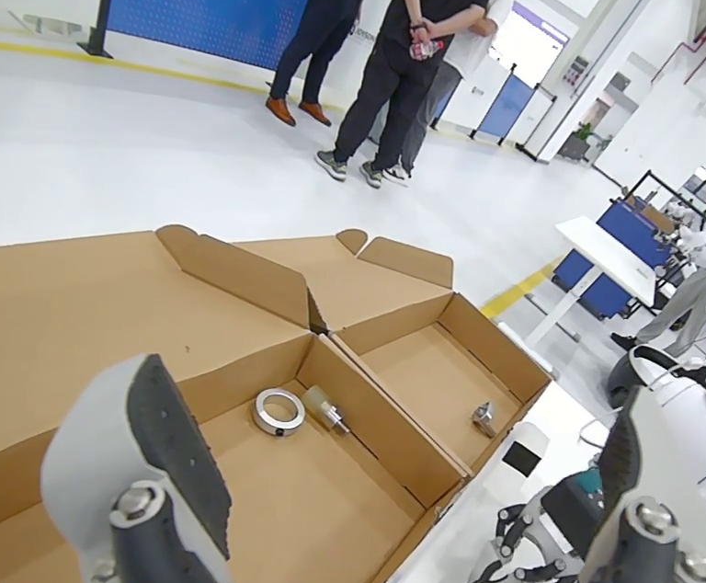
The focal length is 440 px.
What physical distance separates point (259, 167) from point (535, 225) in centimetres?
302.0

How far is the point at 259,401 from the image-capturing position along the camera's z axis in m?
0.416

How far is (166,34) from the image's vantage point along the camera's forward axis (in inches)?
114.91

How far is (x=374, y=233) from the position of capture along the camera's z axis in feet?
8.227

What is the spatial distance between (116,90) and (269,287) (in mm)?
2436

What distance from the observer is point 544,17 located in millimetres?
5520

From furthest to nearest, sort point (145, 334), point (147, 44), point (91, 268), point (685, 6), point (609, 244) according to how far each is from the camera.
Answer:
point (685, 6) → point (147, 44) → point (609, 244) → point (91, 268) → point (145, 334)

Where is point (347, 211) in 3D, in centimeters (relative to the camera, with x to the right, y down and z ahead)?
(-2.8, -43.5, 256.8)

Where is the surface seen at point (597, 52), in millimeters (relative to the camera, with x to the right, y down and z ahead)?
(2752, -2714, 5075)

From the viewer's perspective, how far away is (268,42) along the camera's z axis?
134.40 inches

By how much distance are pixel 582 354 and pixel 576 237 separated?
1019 mm

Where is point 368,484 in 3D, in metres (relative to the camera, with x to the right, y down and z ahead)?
(0.014, 0.188, 0.412)

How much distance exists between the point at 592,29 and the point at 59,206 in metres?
5.701

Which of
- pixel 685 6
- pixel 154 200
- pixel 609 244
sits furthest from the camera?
pixel 685 6

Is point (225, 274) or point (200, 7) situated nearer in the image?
point (225, 274)

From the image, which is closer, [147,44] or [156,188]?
[156,188]

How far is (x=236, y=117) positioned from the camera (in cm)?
286.7

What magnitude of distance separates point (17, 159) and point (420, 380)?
5.693ft

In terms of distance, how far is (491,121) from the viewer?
18.740 feet

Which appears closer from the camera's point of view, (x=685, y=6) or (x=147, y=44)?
(x=147, y=44)

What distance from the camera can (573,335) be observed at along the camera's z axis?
9.391 ft

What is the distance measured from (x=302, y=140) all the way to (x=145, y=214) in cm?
156.6

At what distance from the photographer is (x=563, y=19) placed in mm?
5386
